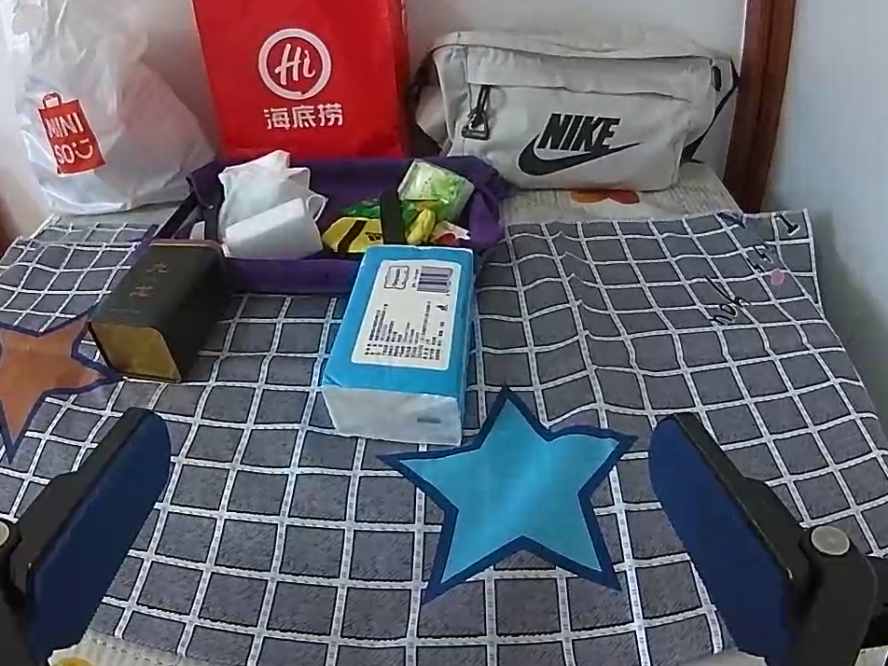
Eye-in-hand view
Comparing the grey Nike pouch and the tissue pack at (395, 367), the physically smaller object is the tissue pack.
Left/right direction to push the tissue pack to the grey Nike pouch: right.
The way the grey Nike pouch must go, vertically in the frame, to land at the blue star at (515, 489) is down.
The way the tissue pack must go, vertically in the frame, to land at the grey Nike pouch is up.
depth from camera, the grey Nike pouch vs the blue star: farther
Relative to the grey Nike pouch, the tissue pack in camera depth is closer.
